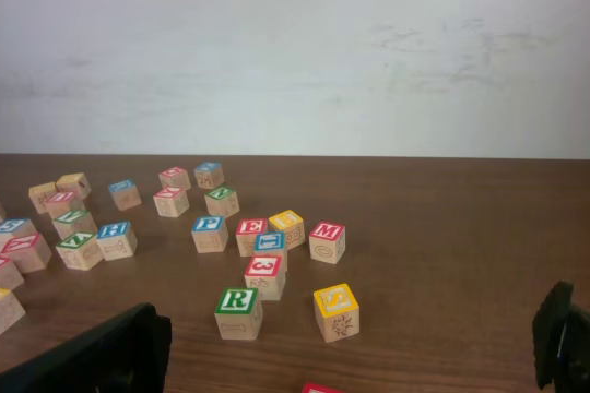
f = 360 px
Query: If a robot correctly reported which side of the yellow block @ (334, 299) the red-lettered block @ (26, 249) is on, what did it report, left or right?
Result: Left.
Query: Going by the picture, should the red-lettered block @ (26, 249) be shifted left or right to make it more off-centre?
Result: Left.
